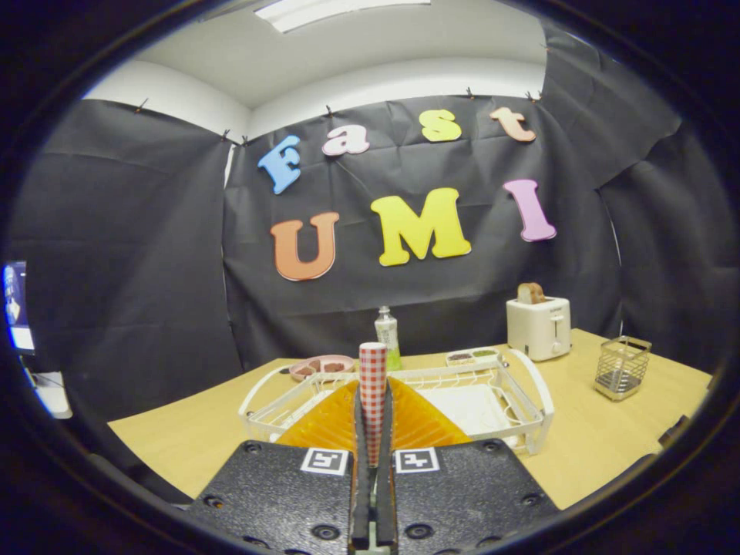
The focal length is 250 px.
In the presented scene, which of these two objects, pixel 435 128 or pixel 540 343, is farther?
pixel 435 128

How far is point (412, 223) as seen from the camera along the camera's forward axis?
94.9cm

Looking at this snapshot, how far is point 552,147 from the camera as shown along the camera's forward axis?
0.782 metres

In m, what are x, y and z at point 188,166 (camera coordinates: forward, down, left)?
(0.844, -0.630, 0.896)

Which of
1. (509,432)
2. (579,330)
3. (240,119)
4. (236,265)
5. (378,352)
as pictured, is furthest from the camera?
(240,119)

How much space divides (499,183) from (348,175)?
0.658 m

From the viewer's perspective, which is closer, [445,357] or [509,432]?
[509,432]

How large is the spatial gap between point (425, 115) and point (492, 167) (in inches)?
18.70

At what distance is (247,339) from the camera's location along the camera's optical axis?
3.333 feet

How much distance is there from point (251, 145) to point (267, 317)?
1.135 meters

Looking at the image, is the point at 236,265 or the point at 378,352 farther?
the point at 236,265

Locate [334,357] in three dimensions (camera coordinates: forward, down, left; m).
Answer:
(0.813, 0.315, 0.125)

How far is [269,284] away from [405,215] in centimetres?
66.8

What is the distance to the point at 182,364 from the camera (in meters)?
0.721

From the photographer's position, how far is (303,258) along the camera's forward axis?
1.023 m

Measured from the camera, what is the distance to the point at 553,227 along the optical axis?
31.63 inches

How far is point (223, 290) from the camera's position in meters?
1.021

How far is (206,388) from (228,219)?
0.915m

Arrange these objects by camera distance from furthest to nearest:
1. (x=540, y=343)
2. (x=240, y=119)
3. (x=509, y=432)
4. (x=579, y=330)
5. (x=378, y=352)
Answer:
(x=240, y=119) → (x=579, y=330) → (x=540, y=343) → (x=509, y=432) → (x=378, y=352)

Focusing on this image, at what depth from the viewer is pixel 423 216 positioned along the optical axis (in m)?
0.942

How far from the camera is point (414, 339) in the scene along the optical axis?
89.2 centimetres

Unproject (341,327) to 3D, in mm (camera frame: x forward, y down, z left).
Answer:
(965, 226, 112)

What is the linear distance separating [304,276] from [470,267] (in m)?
0.664
